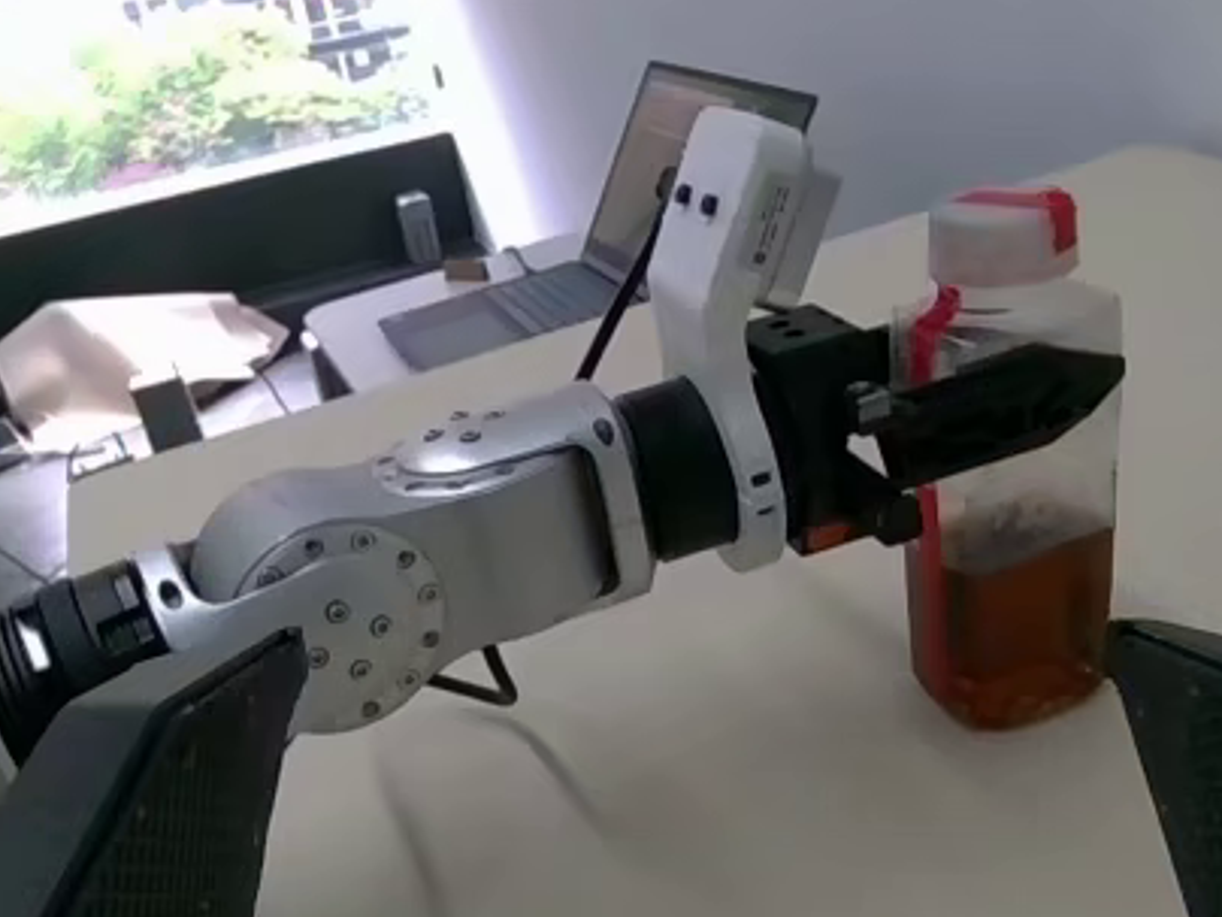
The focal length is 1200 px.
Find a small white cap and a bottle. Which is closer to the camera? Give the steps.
Small white cap: pixel (996, 234), depth ≈ 31.6 cm
Bottle: pixel (1008, 573), depth ≈ 35.2 cm
Depths: 31.6 < 35.2
Closer: small white cap
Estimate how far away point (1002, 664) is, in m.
0.37
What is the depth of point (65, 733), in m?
0.07
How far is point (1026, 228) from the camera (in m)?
0.32
